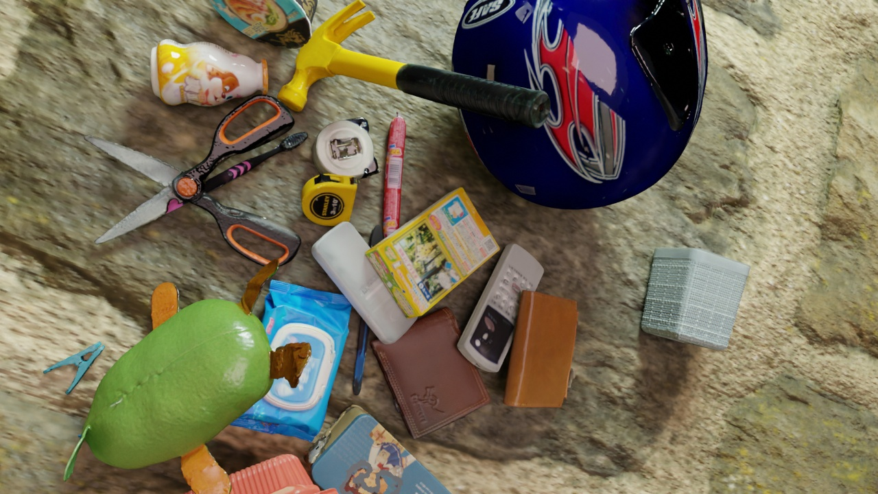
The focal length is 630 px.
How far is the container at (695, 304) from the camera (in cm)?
79.4
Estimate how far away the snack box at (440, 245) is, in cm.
69.5
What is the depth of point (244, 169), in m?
0.644
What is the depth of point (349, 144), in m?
0.666
